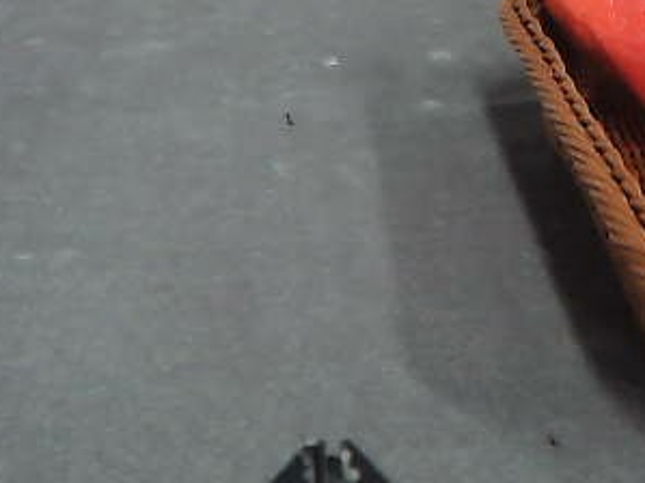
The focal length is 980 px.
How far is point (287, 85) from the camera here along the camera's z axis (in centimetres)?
53.9

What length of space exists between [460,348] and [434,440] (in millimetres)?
48

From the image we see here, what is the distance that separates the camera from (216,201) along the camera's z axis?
429 mm

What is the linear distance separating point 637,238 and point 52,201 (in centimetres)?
25.6

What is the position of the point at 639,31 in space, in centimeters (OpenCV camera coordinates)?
(13.7, -9.1, 42.8)

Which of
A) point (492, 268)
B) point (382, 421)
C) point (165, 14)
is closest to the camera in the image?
point (382, 421)

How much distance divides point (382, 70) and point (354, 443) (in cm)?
30.4

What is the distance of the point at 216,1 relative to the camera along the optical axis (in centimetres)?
67.1

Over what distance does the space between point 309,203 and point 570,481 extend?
0.184m

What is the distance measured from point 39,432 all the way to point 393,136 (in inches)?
9.61

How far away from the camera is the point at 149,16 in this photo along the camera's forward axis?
0.646m

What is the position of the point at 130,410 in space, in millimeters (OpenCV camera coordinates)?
(-61, 54, 312)

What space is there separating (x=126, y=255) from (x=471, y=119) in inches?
7.89

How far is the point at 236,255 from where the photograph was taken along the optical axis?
0.390 metres

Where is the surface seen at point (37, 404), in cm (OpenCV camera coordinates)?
(-9.2, 5.3, 31.5)

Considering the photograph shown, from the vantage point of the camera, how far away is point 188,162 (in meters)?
0.460

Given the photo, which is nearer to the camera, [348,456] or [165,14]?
[348,456]

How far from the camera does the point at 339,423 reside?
0.306 meters

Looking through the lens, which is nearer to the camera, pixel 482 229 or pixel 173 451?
pixel 173 451

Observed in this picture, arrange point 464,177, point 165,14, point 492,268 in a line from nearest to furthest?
point 492,268 → point 464,177 → point 165,14

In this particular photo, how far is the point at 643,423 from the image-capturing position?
11.99 inches

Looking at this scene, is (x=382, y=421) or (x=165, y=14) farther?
(x=165, y=14)

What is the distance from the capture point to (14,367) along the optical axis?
0.331m
